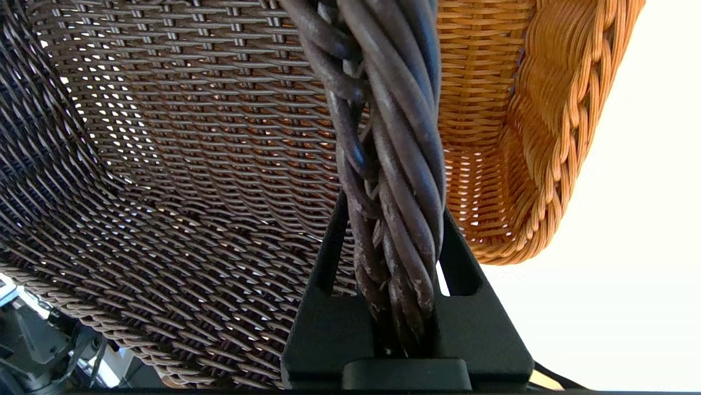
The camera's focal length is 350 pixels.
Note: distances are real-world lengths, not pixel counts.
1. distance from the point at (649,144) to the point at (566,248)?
10.6 cm
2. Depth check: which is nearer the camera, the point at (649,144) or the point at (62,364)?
the point at (649,144)
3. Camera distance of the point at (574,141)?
15.1 cm
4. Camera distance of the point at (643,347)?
32.0 cm
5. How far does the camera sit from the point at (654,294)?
29.3 cm
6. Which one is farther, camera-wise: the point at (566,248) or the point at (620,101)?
the point at (566,248)
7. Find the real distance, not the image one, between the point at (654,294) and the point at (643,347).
6.3 cm
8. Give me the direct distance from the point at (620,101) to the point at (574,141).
13.1 cm
